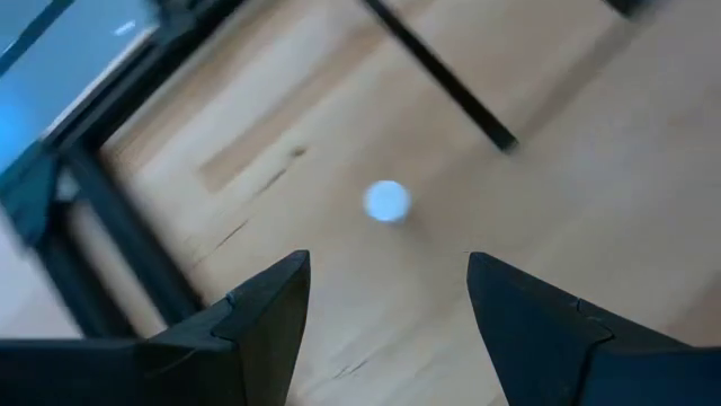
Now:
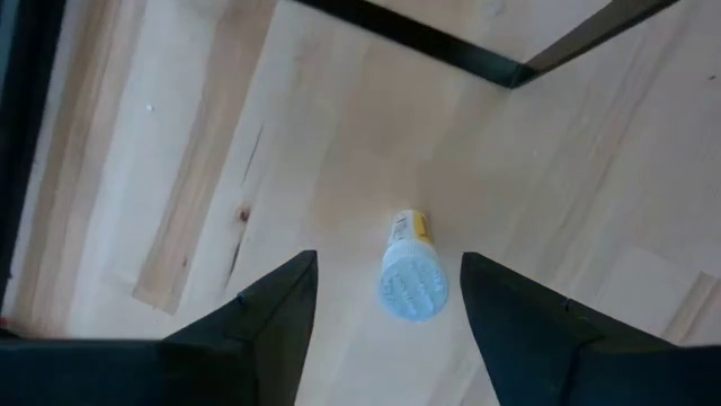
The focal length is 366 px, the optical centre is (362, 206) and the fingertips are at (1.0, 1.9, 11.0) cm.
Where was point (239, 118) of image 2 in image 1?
[326, 95]
